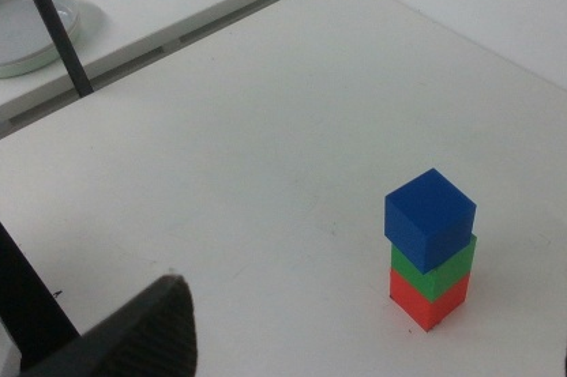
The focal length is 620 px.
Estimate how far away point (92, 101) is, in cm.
77.6
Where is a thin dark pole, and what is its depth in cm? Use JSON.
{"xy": [44, 10], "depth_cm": 64.4}
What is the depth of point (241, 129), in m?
0.734
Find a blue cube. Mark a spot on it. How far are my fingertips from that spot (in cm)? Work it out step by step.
Where the fingertips would meet: at (383, 322), depth ≈ 11.9 cm
Blue cube: at (428, 208), depth ≈ 46.0 cm
Ahead = object depth − fingertip depth = 46.0 − 11.9 = 34.1 cm
Right of the fingertips ≈ 5.3 cm
Down from the fingertips ≈ 0.7 cm
Straight-line distance = √(ahead² + right² + down²) = √(34.1² + 5.3² + 0.7²) = 34.5 cm
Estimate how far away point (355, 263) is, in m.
0.606
